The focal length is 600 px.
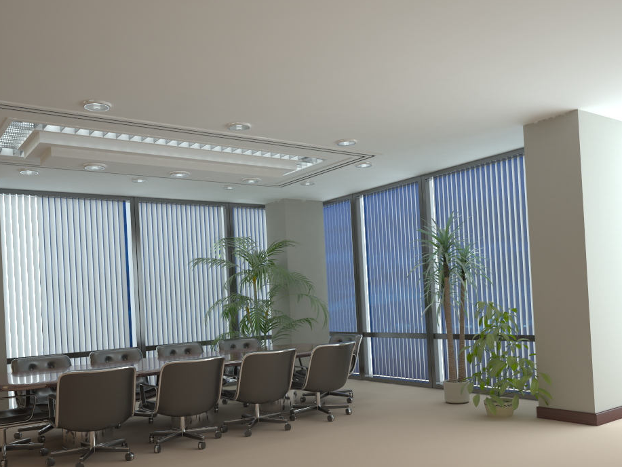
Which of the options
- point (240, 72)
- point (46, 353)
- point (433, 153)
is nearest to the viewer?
point (240, 72)

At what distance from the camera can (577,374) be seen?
5737mm

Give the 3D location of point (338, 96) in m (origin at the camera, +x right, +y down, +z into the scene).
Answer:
(0.23, -1.15, 5.17)

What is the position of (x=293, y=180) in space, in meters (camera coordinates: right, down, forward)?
(-0.25, -0.73, 8.55)

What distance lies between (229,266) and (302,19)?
21.5 ft

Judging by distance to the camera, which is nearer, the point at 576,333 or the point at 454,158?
the point at 576,333

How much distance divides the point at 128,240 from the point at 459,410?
17.9ft

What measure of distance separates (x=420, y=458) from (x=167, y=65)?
11.7 feet

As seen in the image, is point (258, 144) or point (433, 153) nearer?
point (258, 144)

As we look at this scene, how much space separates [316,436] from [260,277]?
177 inches

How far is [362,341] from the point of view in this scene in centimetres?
956

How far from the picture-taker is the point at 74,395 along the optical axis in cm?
490

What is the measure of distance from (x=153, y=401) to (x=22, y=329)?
3352 millimetres

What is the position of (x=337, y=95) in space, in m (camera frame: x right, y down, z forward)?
(0.22, -1.15, 5.15)

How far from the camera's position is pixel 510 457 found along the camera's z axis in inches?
182

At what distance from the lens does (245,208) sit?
33.9ft

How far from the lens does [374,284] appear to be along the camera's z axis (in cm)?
961

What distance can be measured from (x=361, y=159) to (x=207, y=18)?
3.94 m

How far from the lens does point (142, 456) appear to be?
17.3 feet

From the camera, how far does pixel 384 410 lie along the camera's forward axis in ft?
22.6

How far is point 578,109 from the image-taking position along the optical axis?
591 cm

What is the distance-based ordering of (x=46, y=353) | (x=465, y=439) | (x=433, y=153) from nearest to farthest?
(x=465, y=439) < (x=433, y=153) < (x=46, y=353)

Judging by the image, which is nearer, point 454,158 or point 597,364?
point 597,364
